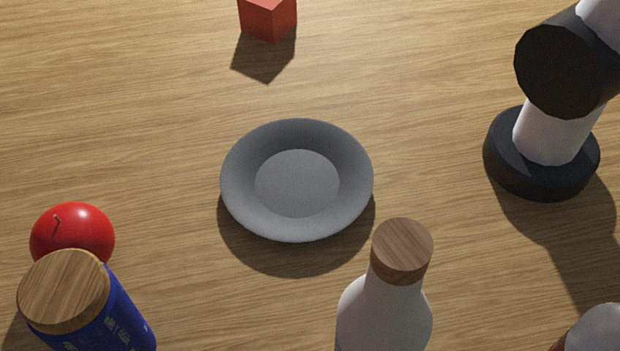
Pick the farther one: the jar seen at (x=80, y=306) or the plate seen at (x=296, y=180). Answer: the plate
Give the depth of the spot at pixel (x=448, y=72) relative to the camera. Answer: roughly 0.668 m
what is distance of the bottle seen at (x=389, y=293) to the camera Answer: roughly 0.283 m
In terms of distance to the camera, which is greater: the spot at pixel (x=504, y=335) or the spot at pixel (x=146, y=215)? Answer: the spot at pixel (x=146, y=215)
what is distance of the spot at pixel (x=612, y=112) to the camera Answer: roughly 0.627 m
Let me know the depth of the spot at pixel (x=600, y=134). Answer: roughly 0.607 m
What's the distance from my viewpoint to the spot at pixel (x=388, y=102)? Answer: roughly 0.641 m
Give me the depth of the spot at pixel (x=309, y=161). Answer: roughly 0.585 m
